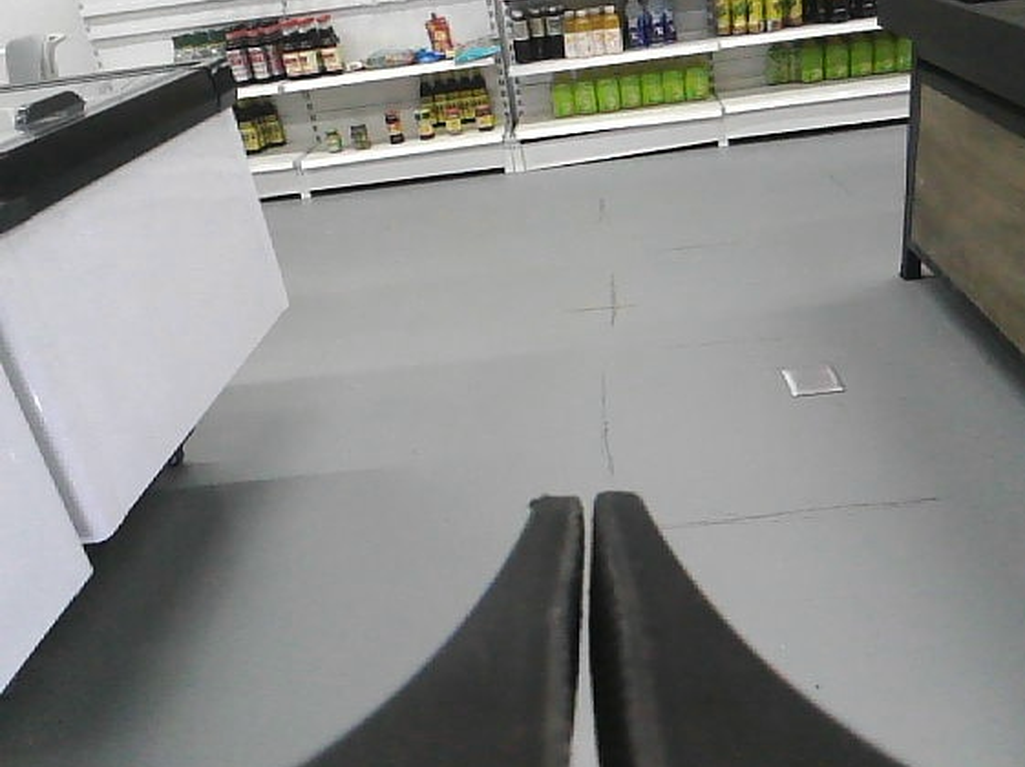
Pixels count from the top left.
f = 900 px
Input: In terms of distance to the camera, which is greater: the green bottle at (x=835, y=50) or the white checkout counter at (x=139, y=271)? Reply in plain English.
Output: That's the green bottle.
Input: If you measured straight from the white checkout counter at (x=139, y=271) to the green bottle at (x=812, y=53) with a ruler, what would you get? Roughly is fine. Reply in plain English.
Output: I get 327 cm.
